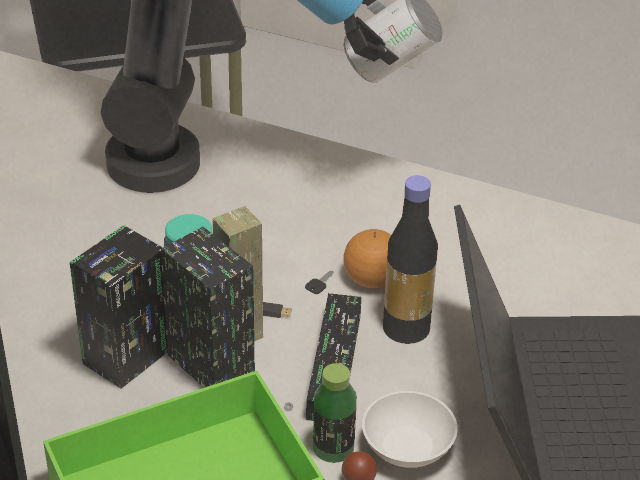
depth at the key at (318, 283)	1.84 m
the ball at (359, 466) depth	1.56 m
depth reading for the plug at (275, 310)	1.79 m
